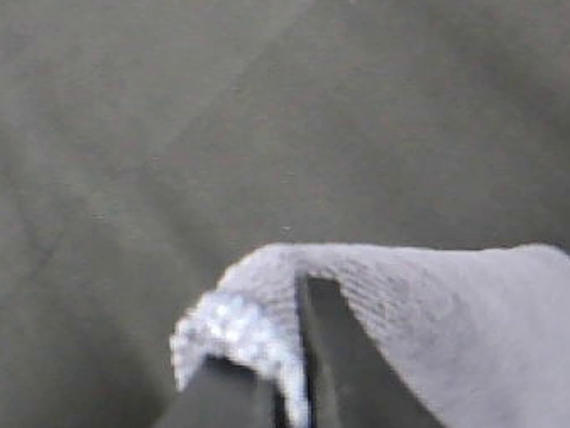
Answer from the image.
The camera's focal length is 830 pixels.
Hey, which is nearer the camera, pixel (x=178, y=149) or pixel (x=383, y=379)?
pixel (x=383, y=379)
Identify whichever of pixel (x=511, y=31) and pixel (x=318, y=291) lies farther from the camera.
pixel (x=511, y=31)
What's the camera's distance to pixel (x=7, y=269) (centimetres)? Just the number.
60.6
hey which is further back, pixel (x=515, y=224) or pixel (x=244, y=197)
pixel (x=244, y=197)
